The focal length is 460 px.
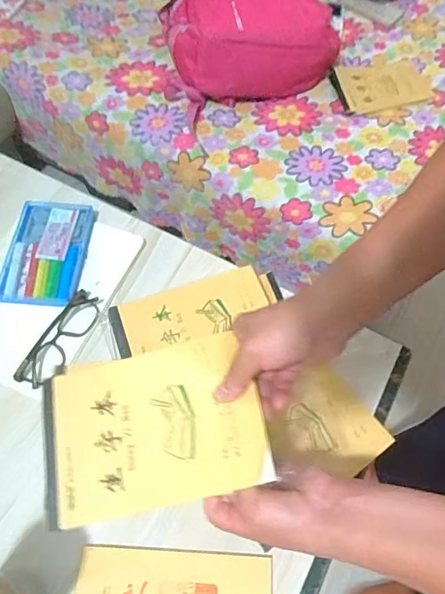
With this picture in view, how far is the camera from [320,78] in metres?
1.050

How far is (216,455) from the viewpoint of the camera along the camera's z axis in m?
0.359

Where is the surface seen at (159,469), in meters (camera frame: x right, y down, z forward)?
(-0.051, 0.141, 0.368)

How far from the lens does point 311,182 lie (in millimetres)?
936

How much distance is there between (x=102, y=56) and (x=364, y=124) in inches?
24.92

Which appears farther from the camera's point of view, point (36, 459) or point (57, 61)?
point (57, 61)

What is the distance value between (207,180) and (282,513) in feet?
2.505

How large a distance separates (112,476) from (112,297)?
10.83 inches

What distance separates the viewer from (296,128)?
39.63 inches

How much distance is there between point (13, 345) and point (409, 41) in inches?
45.03

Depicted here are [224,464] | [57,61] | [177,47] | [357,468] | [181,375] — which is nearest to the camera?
[224,464]

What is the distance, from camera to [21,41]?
1.140m

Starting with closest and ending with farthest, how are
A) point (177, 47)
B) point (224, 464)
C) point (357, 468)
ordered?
point (224, 464)
point (357, 468)
point (177, 47)

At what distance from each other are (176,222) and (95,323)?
62.2 centimetres

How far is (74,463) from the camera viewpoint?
1.252 feet

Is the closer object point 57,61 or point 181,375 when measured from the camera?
point 181,375

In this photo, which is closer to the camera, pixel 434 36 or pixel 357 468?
pixel 357 468

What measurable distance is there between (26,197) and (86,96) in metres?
0.476

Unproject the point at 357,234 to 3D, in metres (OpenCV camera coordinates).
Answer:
(0.263, -0.122, 0.900)

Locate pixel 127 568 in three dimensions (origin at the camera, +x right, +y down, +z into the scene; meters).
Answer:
(-0.094, 0.268, 0.441)

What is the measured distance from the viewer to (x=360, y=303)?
33.0 centimetres

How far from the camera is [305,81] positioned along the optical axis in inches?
40.75

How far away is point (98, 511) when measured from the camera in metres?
0.361
